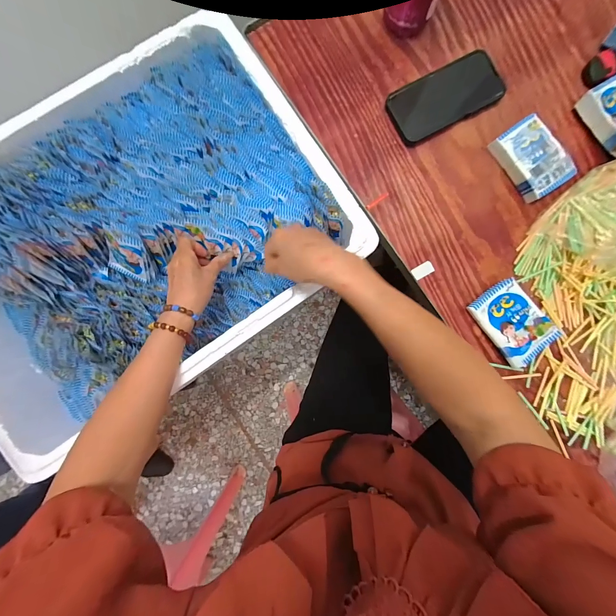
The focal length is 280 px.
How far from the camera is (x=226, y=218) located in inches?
16.70

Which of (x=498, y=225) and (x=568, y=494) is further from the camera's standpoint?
(x=498, y=225)

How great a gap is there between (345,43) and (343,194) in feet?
0.756

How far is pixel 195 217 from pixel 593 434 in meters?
0.649

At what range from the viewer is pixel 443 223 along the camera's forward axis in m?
0.412

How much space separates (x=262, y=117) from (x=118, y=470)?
47.3 cm

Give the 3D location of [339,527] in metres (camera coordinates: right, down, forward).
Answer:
(0.027, 0.184, 0.239)

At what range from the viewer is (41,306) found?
482 mm

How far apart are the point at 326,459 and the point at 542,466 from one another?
0.868 feet

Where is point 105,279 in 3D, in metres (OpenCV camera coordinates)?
(-0.350, -0.050, 0.492)

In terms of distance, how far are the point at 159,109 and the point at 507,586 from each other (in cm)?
62.0

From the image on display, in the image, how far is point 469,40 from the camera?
1.401 feet

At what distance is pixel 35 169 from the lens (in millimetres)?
401

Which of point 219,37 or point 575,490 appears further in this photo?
point 219,37

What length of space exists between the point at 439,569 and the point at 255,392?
87.1 cm

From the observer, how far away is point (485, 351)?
0.408 metres

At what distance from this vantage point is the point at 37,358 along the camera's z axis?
45.8cm

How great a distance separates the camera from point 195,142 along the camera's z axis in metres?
0.421

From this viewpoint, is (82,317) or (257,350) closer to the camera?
(82,317)

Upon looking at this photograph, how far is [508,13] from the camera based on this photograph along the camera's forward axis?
43.4cm

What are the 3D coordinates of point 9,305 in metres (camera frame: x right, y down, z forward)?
(-0.495, -0.004, 0.474)

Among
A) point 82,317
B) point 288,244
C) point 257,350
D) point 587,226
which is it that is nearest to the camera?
point 288,244

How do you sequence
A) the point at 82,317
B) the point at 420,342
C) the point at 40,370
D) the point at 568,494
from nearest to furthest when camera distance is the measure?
the point at 568,494 → the point at 420,342 → the point at 40,370 → the point at 82,317
